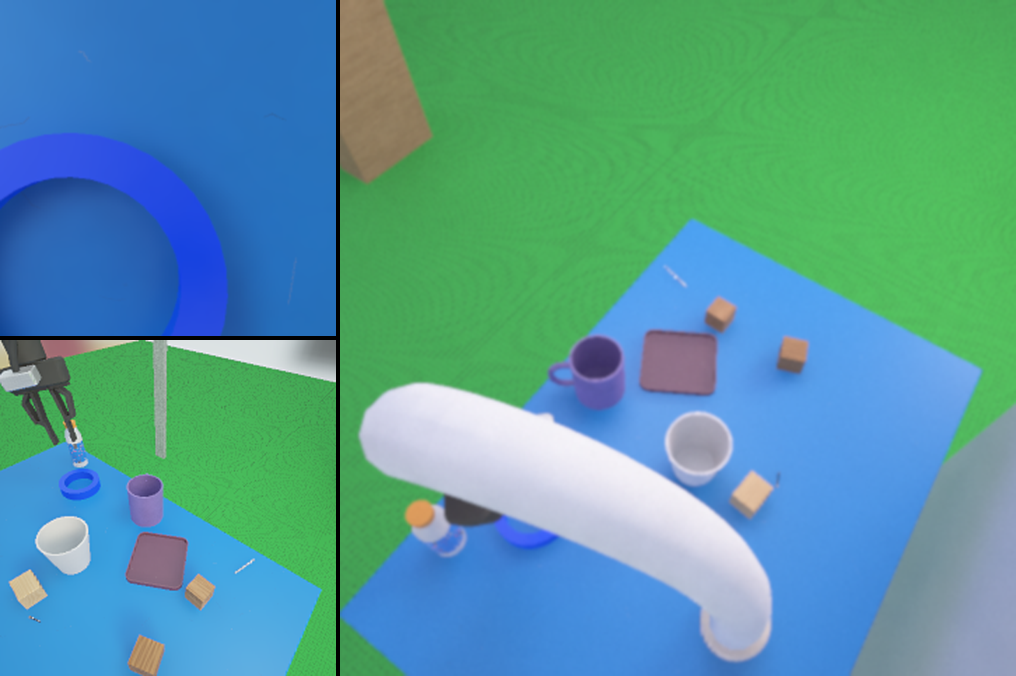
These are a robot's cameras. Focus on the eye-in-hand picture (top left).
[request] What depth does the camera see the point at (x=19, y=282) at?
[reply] Roughly 0.279 meters
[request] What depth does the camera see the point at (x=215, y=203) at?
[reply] Roughly 0.280 meters
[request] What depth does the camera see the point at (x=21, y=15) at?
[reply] Roughly 0.278 meters
